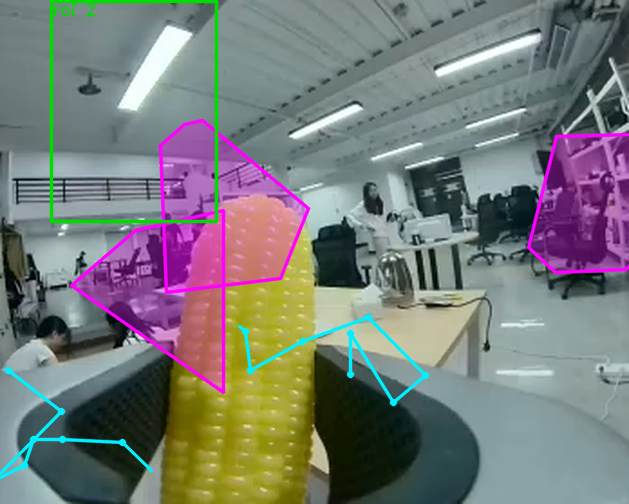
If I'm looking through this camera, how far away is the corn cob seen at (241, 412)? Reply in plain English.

The camera's distance to the corn cob seen at (241, 412) comes out to 0.08 m.

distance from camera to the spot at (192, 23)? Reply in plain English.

The z-distance from the camera to the spot at (192, 23) is 1.43 m.

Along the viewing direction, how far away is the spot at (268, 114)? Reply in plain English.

Seen from the camera, the spot at (268, 114) lies at a depth of 3.53 m.

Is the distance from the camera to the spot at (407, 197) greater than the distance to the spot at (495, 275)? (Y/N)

Y

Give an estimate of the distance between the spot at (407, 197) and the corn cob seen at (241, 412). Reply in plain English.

Going straight from the spot at (407, 197) to the corn cob seen at (241, 412) covers 5.95 m.

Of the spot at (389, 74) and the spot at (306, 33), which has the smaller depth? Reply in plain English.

Measured from the camera, the closer of the spot at (389, 74) and the spot at (306, 33) is the spot at (306, 33).

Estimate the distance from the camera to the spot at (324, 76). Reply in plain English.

The spot at (324, 76) has a depth from the camera of 2.83 m.

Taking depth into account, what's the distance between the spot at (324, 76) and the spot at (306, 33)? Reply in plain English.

The real-world distance between the spot at (324, 76) and the spot at (306, 33) is approximately 0.84 m.

